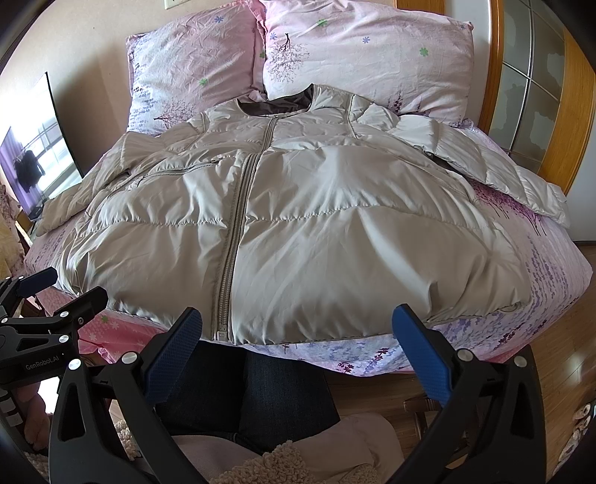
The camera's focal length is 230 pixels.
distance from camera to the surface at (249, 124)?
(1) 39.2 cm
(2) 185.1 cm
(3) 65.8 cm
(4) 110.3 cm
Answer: (1) 39.2 cm
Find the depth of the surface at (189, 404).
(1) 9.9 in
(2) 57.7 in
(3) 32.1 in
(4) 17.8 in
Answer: (1) 9.9 in
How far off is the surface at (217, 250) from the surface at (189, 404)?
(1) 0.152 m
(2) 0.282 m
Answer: (2) 0.282 m
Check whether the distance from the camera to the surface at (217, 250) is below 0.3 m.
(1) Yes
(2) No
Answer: (1) Yes
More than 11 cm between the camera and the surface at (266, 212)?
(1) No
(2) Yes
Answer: (2) Yes
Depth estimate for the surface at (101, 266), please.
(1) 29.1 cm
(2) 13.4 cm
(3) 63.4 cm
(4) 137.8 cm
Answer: (2) 13.4 cm
